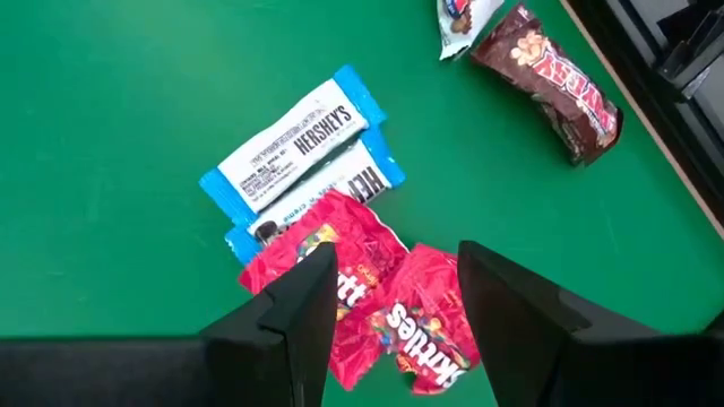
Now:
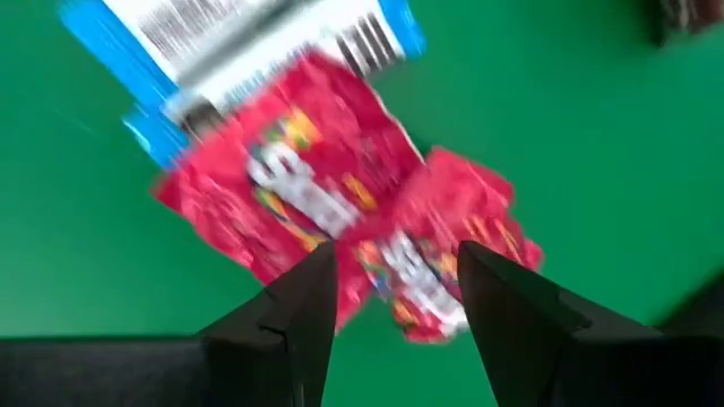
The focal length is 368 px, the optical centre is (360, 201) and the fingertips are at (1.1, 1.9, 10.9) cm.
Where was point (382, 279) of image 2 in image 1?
[387, 337]
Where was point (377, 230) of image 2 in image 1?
[380, 300]
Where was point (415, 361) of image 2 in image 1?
out of view
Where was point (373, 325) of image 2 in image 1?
[383, 383]
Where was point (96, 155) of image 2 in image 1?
[206, 258]
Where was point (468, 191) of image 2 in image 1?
[442, 271]
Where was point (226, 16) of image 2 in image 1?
[285, 174]
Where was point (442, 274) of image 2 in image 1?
[431, 333]
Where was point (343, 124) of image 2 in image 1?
[354, 233]
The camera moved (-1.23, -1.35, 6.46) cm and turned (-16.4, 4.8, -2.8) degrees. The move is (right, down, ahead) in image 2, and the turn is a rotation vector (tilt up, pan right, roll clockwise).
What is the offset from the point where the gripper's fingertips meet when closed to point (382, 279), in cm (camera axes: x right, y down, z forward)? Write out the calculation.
Same point in image 1: (387, 337)
Lens distortion: small
Without the rotation = (387, 337) rotated by (16.4, -4.8, 2.8) degrees = (351, 226)
Parallax in y = 226 - 279 = -53 px
Pixels from centre = 226 - 201 = 25 px
Depth = (focal length × move down - pixels from centre × move ahead) / parallax = (368 × (-1.35) - 25 × 6.46) / (-53) = (-496.8 - 161.5) / (-53) = -658.3 / (-53) = 12.4 cm
Right of the camera = (x - centre x) × depth / focal length = (382 - 360) × 12.4 / 368 = 0.7 cm
Down from the camera = (y - centre y) × depth / focal length = (279 - 201) × 12.4 / 368 = 2.6 cm
From the fingertips = (right, down, depth) - fingertips = (0.7, 2.6, 12.4) - (1.1, 1.9, 10.9) = (-0.4, 0.7, 1.5) cm
Between the fingers? maybe
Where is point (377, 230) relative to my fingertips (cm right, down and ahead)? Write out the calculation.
Same point in image 1: (380, 300)
Lens distortion: small
Without the rotation = (380, 300) rotated by (16.4, -4.8, 2.8) degrees = (347, 192)
Parallax in y = 192 - 230 = -38 px
Pixels from centre = 192 - 201 = -9 px
Depth = (focal length × move down - pixels from centre × move ahead) / parallax = (368 × (-1.35) - (-9) × 6.46) / (-38) = (-496.8 - (-58.14)) / (-38) = -438.66 / (-38) = 11.5 cm
Right of the camera = (x - centre x) × depth / focal length = (377 - 360) × 11.5 / 368 = 0.5 cm
Down from the camera = (y - centre y) × depth / focal length = (230 - 201) × 11.5 / 368 = 0.9 cm
From the fingertips = (right, down, depth) - fingertips = (0.5, 0.9, 11.5) - (1.1, 1.9, 10.9) = (-0.6, -1.0, 0.6) cm
Between the fingers? maybe
